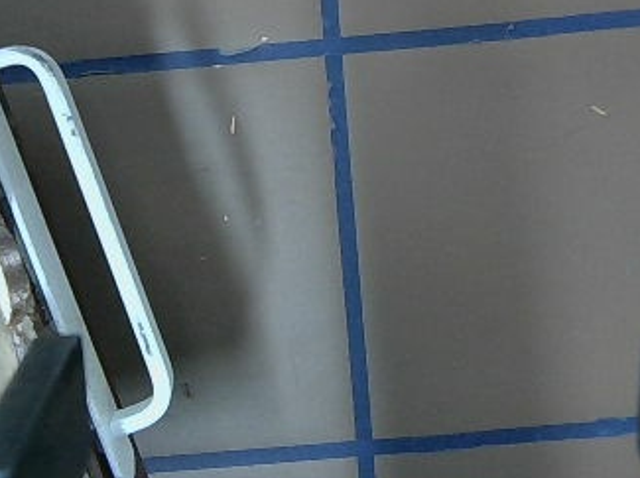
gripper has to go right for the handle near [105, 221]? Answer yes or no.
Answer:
no
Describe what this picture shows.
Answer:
A grey surface is marked off with blue tape lines, with a white metal handle-like bar and a dark object at the left edge.
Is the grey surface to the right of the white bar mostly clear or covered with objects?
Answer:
It is mostly clear, with only a few tiny scraps on it.
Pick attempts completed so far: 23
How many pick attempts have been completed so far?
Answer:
23 pick attempts have been completed so far.
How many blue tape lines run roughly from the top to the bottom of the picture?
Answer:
One blue tape line runs from top to bottom.
